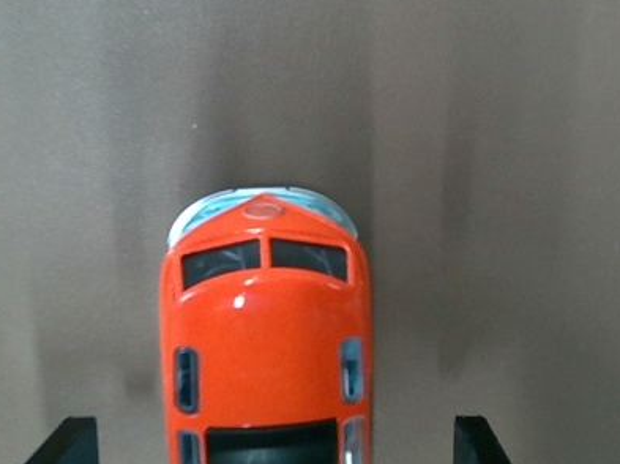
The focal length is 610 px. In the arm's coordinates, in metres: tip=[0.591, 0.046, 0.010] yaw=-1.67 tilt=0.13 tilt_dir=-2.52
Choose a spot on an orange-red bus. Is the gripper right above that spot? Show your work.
Orange-red bus: pixel (267, 335)
Where the gripper would land: (277, 429)
Offset right in the image ~ -0.002 m
Offset up in the image ~ 0.042 m
Image right, in the arm's axes = (cos(yaw), sin(yaw)) = (cos(-1.67), sin(-1.67)) = (-0.099, -0.995)
Image up, in the arm's axes = (-sin(yaw), cos(yaw)) = (0.995, -0.099)
Move = offset right * image right + offset up * image up = -0.002 * (-0.099, -0.995) + 0.042 * (0.995, -0.099) = (0.042, -0.002) m
New position = tip + move = (0.591, 0.046) + (0.042, -0.002) = (0.633, 0.044) m
Length of the move = sqrt(0.042**2 + (-0.002)**2) = 0.042 m
Lined up (within 0.02 m)? 0.042 >= 0.02, so no
